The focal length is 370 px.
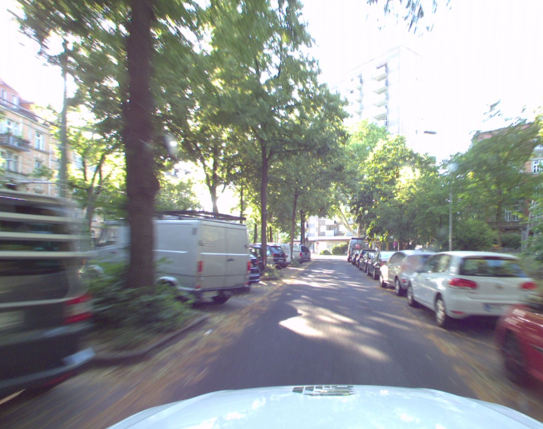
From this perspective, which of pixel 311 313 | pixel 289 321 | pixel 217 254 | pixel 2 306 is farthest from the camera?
pixel 217 254

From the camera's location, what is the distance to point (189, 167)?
3565cm

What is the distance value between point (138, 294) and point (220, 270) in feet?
9.37

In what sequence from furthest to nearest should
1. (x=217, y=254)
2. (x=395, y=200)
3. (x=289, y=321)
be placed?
(x=395, y=200), (x=217, y=254), (x=289, y=321)

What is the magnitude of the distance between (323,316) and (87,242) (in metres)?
5.39

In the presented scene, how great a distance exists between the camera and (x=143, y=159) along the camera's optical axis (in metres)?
6.32

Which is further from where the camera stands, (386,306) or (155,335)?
(386,306)

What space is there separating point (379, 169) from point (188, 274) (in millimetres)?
30653

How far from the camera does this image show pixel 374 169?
118 ft

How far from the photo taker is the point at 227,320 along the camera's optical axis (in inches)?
303

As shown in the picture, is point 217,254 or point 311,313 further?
point 217,254

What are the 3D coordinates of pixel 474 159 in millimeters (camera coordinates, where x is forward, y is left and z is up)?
(12764, -7348, 1967)

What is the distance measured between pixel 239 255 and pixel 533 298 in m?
6.96

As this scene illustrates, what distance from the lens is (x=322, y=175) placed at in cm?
2835

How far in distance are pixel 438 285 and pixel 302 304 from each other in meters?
3.79

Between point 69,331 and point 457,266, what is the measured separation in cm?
608

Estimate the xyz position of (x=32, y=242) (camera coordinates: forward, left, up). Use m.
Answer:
(3.36, 1.96, -0.25)

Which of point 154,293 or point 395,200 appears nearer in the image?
point 154,293

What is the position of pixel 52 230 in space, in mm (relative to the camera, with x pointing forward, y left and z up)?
(3595, 1925, -152)

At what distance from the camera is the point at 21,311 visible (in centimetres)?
335

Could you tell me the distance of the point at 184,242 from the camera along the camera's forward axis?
28.8 ft

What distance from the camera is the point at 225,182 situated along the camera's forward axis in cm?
2932

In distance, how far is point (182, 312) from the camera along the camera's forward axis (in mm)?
6943
